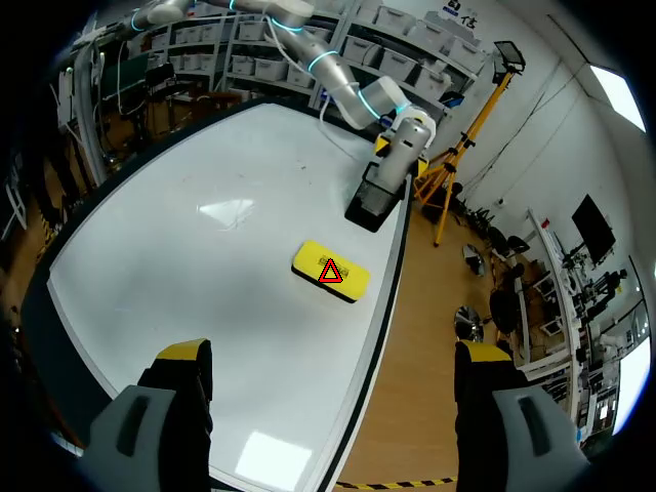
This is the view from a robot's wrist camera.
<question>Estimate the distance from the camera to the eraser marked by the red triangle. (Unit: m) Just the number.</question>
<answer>0.308</answer>
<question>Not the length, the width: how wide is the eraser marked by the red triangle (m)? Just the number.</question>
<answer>0.054</answer>
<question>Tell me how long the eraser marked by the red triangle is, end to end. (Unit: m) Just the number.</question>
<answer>0.113</answer>
